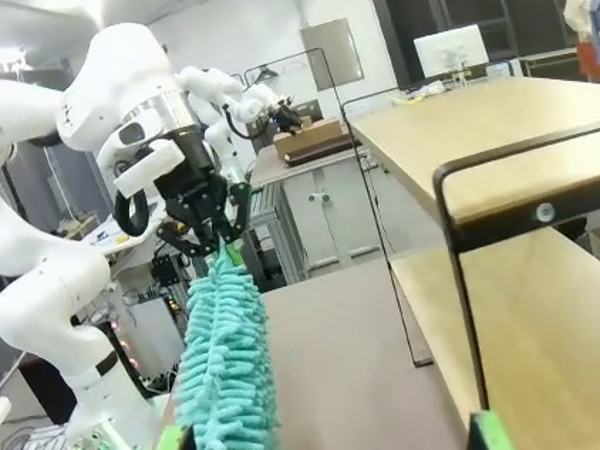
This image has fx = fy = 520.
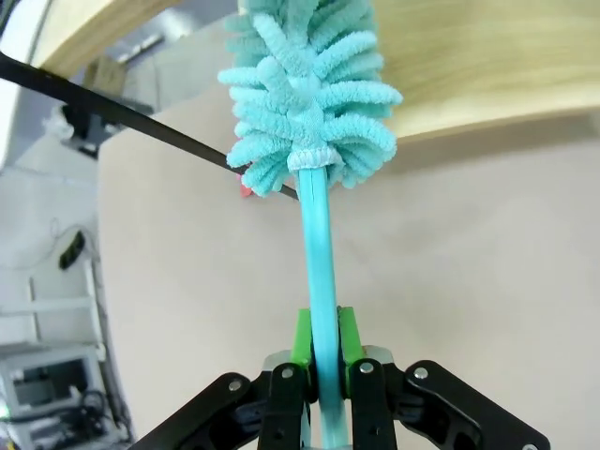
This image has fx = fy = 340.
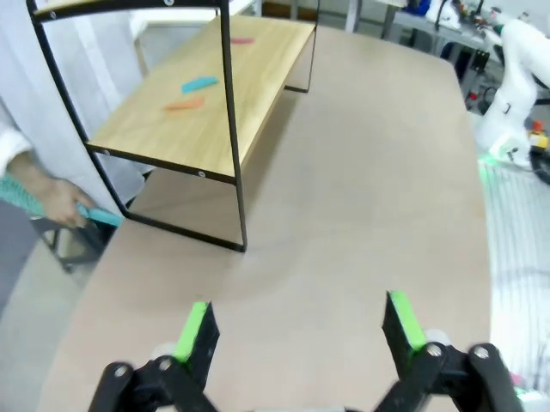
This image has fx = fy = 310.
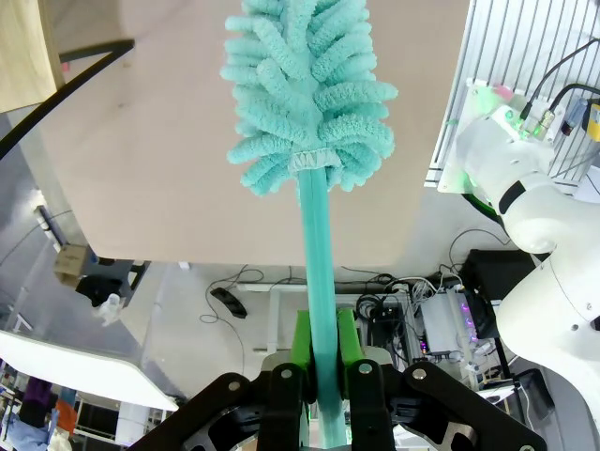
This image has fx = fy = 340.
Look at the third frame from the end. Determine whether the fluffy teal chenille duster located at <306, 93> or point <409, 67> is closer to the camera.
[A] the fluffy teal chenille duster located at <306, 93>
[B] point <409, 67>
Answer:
A
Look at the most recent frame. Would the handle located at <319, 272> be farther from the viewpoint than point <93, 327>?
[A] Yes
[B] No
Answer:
B
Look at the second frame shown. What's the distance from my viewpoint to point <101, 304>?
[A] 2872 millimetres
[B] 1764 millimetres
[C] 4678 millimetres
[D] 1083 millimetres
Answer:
B
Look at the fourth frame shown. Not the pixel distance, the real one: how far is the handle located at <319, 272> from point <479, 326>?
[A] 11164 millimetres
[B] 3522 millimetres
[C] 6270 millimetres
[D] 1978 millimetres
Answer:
D
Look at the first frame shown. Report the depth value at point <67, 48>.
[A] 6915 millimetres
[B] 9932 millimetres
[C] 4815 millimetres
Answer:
C
